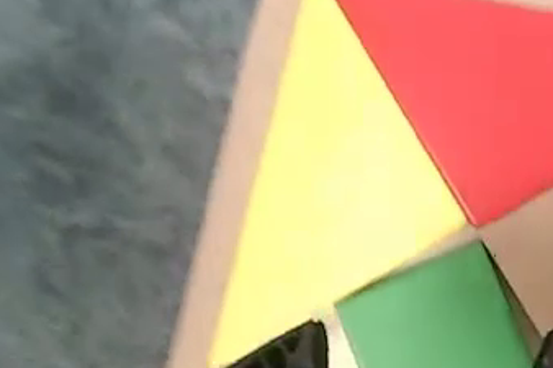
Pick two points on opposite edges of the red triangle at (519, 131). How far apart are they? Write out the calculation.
True size ≈ 4.6 cm
Opposite edges: (504, 213), (543, 10)
Size in the image = √((543 - 504)² + (213 - 10)²) = 207 px
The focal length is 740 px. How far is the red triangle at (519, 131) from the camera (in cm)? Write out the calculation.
Depth = focal length × true size / size in the image = 740 × 4.6 / 207 = 16.4 cm
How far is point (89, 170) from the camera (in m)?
0.196
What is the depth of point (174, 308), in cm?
19.2
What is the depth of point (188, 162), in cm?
19.0
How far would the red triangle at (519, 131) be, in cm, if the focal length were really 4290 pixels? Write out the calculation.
Depth = focal length × true size / size in the image = 4290 × 4.6 / 207 = 95.3 cm
